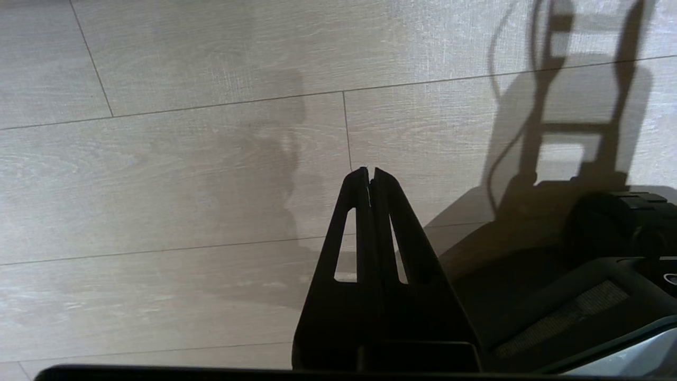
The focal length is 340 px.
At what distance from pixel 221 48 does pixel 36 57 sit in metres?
0.220

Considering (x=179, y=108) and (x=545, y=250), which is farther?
(x=545, y=250)

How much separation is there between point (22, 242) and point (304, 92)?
0.479 metres

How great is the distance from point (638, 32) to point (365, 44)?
303mm

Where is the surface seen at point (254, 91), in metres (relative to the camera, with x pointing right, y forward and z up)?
(-0.103, 0.410, 0.123)

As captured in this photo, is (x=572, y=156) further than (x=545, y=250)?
No

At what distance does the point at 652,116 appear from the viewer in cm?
41.7

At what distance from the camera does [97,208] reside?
478mm

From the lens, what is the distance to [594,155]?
0.439 metres

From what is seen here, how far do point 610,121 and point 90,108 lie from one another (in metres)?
0.643

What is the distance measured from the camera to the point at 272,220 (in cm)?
48.2

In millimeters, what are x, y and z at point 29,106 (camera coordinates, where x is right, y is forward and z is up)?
(-385, 422, 108)

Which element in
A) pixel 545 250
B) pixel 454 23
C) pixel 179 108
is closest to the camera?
pixel 454 23

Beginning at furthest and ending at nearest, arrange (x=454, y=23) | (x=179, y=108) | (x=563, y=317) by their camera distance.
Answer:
(x=179, y=108) → (x=454, y=23) → (x=563, y=317)

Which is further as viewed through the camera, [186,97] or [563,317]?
[186,97]

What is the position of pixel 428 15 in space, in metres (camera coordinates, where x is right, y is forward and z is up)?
(0.097, 0.375, 0.196)

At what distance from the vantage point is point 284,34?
385 mm

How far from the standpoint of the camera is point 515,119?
0.422 m

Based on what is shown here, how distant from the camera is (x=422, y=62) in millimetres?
395

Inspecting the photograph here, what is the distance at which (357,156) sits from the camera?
0.443 m

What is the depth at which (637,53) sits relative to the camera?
1.274 ft

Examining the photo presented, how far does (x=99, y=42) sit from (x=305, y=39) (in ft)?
0.777

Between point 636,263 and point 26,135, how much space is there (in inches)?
27.17
